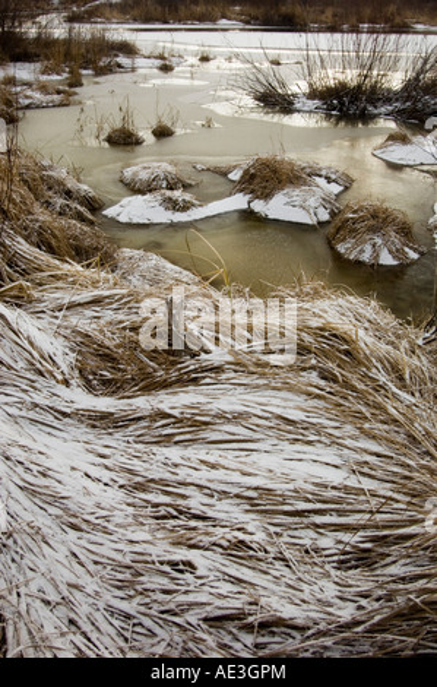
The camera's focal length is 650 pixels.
(1) The grass clump @ (374,234) closer than 200 cm to the lens?
Solution: No.
(2) The surface at (332,439) closer than 500 cm to the lens?
Solution: Yes.
(3) The surface at (132,475) closer than 400 cm to the lens?
Solution: Yes.
(4) The surface at (415,572) closer than 300 cm to the lens?
Solution: Yes.
(5) The surface at (374,233) closer than 720 cm to the lens?
Solution: Yes.
(6) How far from the grass clump @ (374,234) is the surface at (132,475)?
Solution: ~258 cm.
